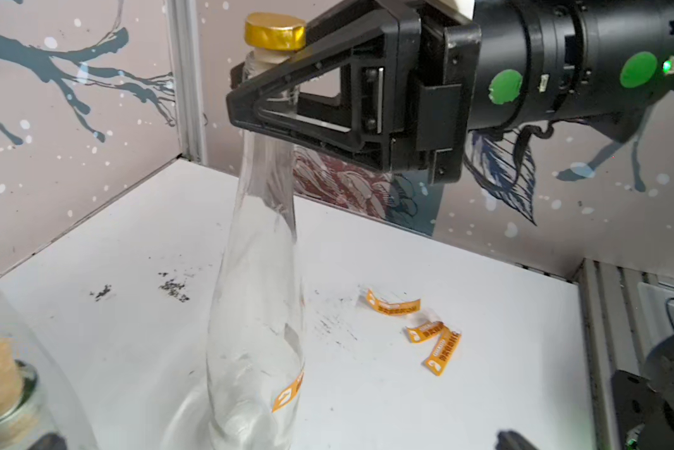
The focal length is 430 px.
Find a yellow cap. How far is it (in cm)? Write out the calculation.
Location: (270, 30)
Opposite edges: (245, 28), (304, 34)
Apparent size = √((304 - 245)² + (34 - 28)²) = 59 px
Actual size ≈ 2.8 cm
Distance from the camera = focal length × actual size / apparent size = 430 × 2.8 / 59 = 20.4 cm
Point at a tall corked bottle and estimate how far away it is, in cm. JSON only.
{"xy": [9, 399], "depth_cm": 15.2}
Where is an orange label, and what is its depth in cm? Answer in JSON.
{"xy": [287, 397], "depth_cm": 30.5}
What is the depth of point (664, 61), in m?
0.187
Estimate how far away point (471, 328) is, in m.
0.533
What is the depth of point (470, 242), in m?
0.723
